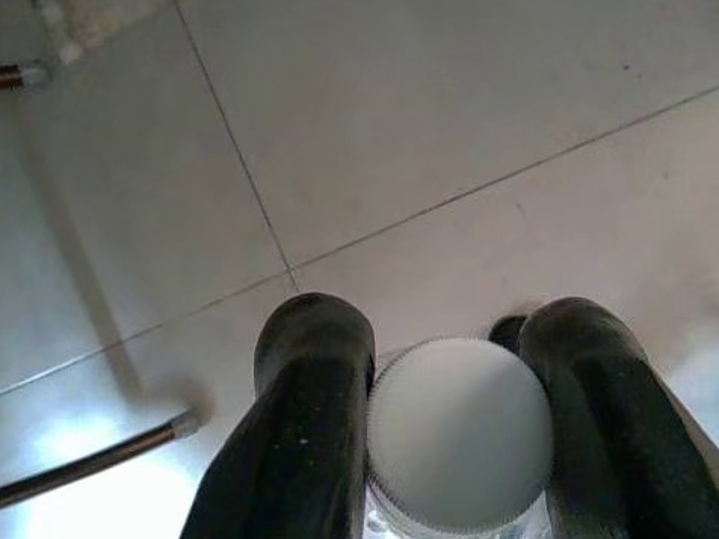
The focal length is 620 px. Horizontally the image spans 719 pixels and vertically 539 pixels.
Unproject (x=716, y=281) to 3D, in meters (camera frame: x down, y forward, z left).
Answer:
(0.012, 0.586, -0.356)

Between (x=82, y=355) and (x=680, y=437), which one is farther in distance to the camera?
(x=82, y=355)

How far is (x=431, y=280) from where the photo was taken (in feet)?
2.13

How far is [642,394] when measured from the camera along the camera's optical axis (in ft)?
0.21

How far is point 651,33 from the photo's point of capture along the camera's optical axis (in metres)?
0.58

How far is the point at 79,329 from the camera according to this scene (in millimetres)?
757

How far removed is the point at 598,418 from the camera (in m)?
0.07

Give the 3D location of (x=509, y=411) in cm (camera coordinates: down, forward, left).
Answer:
(1.9, 7.9, -2.0)

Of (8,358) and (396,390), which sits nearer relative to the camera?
(396,390)

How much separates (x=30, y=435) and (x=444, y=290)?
542 mm

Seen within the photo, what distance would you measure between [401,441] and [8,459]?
0.86m

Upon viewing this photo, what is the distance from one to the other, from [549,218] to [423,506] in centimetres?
57.5

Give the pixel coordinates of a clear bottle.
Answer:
(458, 512)

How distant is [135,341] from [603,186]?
21.67 inches

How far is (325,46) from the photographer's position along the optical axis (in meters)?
0.65

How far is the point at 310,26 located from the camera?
0.65m

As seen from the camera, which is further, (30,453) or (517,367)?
(30,453)

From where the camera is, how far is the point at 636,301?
60.3 cm
